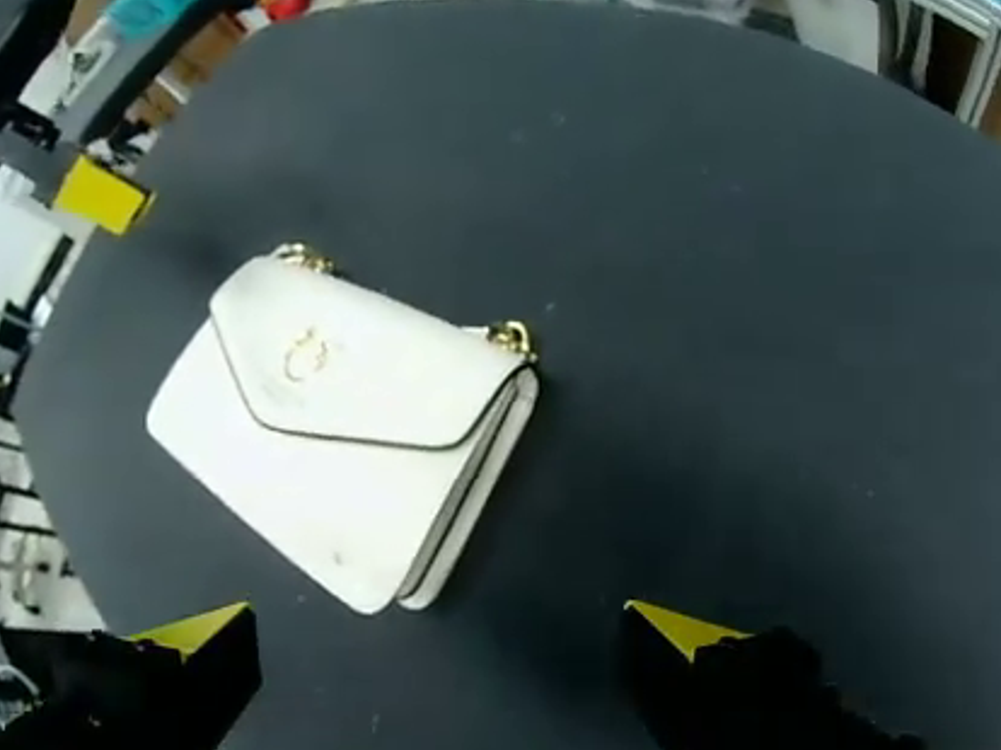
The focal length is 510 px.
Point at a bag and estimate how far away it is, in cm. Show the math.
Location: (349, 419)
Edge pixels: (272, 545), (393, 303)
Apparent size = √((393 − 272)² + (545 − 303)²) = 271 px
Real size ≈ 13.1 cm
Distance from the camera = focal length × real size ÷ apparent size = 510 × 13.1 ÷ 271 = 24.7 cm
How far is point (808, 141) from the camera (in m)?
0.229
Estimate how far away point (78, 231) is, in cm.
208.0
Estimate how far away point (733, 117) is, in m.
0.255
